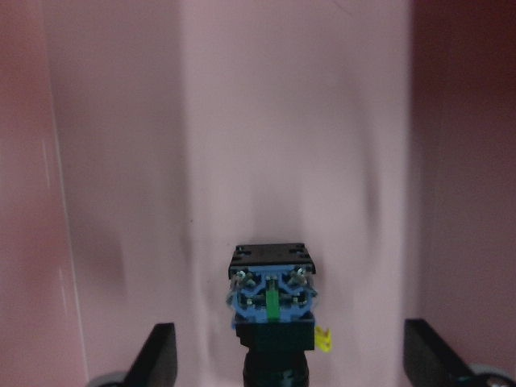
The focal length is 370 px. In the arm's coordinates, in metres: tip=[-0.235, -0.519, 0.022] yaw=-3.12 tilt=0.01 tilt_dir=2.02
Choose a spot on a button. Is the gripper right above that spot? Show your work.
Button: pixel (293, 355)
Going straight down, the gripper lands at: (287, 329)
Offset right in the image ≈ 0.002 m
Offset up in the image ≈ -0.009 m
Image right, in the arm's axes = (cos(yaw), sin(yaw)) = (cos(-3.12), sin(-3.12)) = (-1.000, -0.022)
Image up, in the arm's axes = (-sin(yaw), cos(yaw)) = (0.022, -1.000)
Move = offset right × image right + offset up × image up = 0.002 × (-1.000, -0.022) + (-0.009) × (0.022, -1.000) = (-0.002, 0.009) m
New position = tip + move = (-0.235, -0.519) + (-0.002, 0.009) = (-0.237, -0.510) m
Distance to move = √((-0.002)² + 0.009²) = 0.009 m
Lined up (within 0.02 m)? 0.009 < 0.02, so yes
